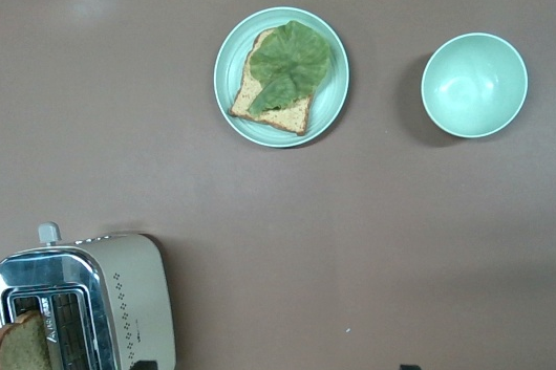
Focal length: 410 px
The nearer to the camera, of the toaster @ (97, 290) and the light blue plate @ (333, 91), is the toaster.
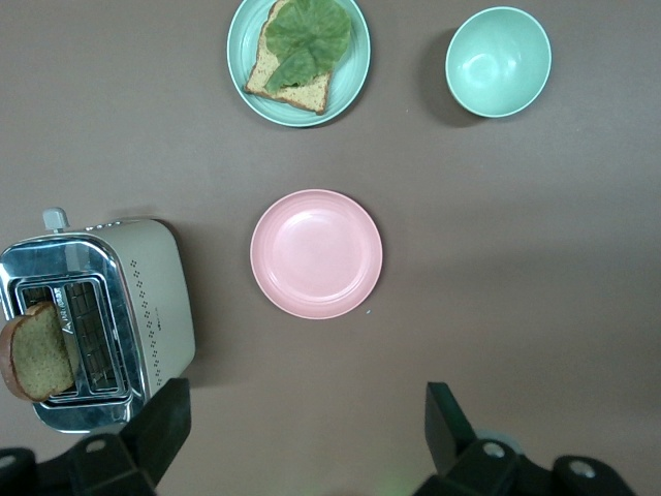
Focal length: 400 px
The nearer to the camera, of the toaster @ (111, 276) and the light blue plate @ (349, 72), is the toaster.
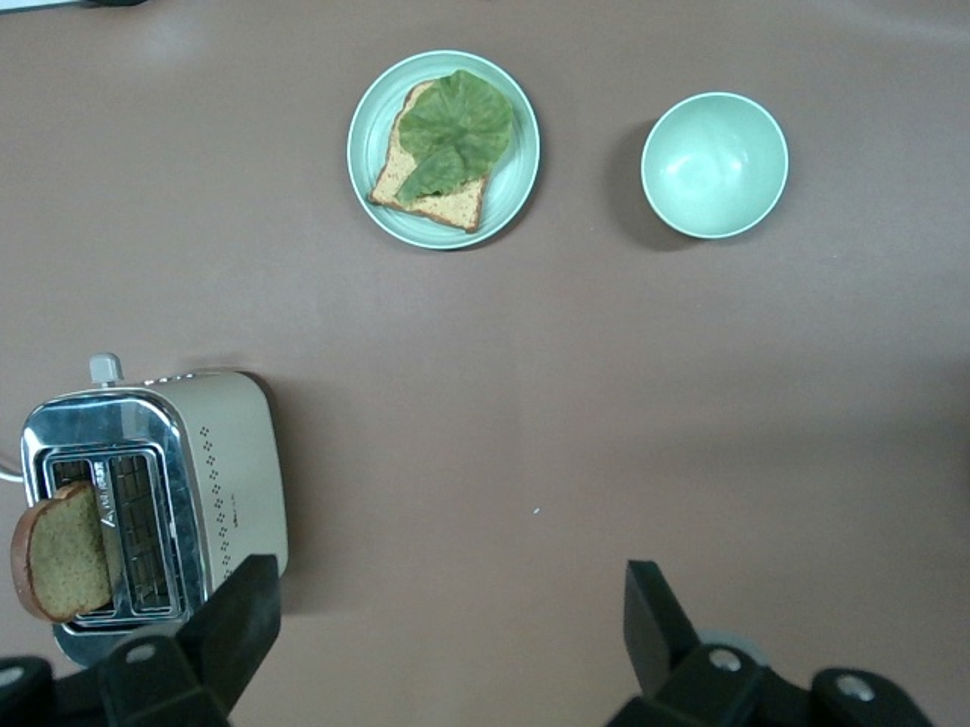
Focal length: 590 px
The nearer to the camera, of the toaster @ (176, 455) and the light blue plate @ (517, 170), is the toaster.
